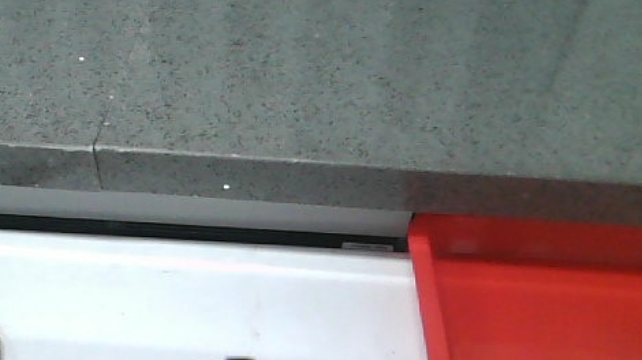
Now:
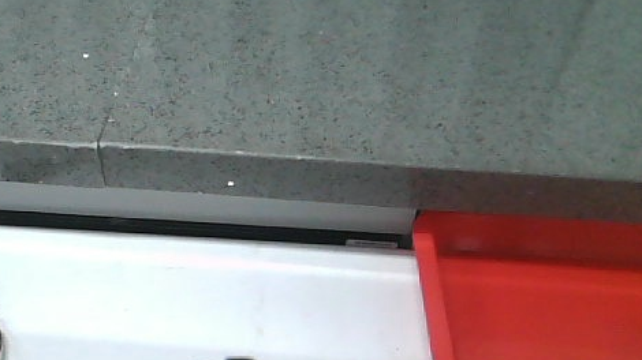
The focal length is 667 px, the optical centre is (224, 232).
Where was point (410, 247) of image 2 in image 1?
[406, 250]
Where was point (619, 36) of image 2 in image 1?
[614, 38]
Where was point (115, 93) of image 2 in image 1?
[111, 96]
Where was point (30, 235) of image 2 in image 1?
[26, 238]
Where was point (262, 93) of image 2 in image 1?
[258, 96]
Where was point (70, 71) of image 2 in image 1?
[65, 74]
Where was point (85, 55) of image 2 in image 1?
[81, 58]
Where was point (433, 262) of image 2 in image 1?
[429, 265]
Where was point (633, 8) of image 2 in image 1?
[627, 11]
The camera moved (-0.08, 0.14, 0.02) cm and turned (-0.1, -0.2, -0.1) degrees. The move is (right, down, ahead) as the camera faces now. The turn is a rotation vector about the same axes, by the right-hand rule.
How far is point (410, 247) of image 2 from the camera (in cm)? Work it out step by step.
Same point in image 1: (406, 250)
Lens distortion: small
Without the rotation = (406, 250) rotated by (0.1, 0.2, 0.1) degrees = (408, 249)
Parallax in x = 408 - 410 = -2 px, too small to triangulate
Estimated depth: about 50.0 cm
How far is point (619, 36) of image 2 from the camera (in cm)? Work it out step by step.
Same point in image 1: (614, 38)
Lens distortion: small
Without the rotation = (614, 38) rotated by (0.1, 0.2, 0.1) degrees = (618, 37)
Parallax in x = 618 - 619 = -1 px, too small to triangulate
Estimated depth: about 53.9 cm
